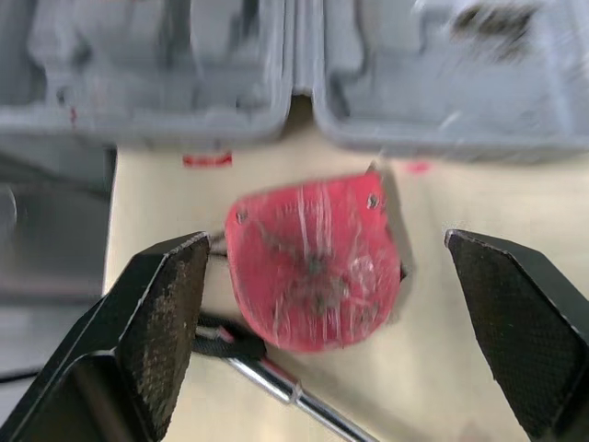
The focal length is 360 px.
Measure how far the surface at column 366, row 412 and the red tape measure at column 313, row 261 are from each other. approximately 57 millimeters
What's the camera depth reading for the red tape measure at column 313, row 261? approximately 125 millimeters
Between the surface at column 87, row 330 and the surface at column 306, row 177, which is at greater depth? the surface at column 306, row 177
So how far away from us is the surface at column 184, row 343 in this picture? approximately 82 millimeters
distance from camera to the surface at column 73, row 46? approximately 146 millimeters
In this picture, how far from the camera is the surface at column 256, row 159? approximately 150 millimeters
